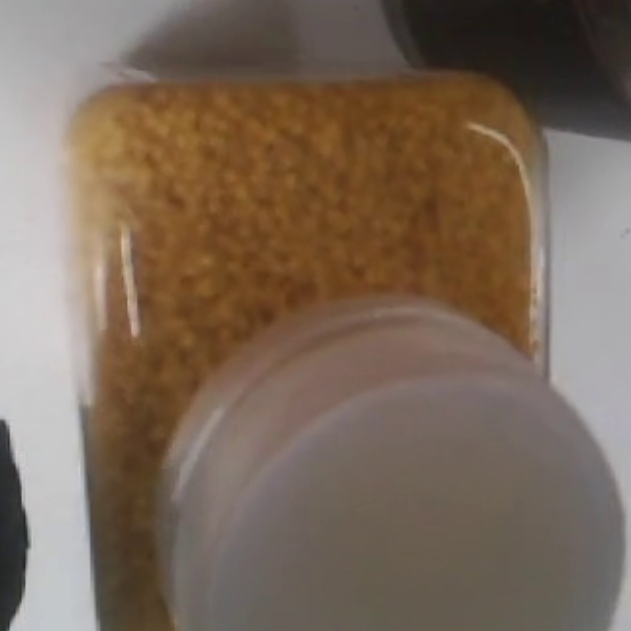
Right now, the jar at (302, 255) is 0.037 meters from the gripper tips.
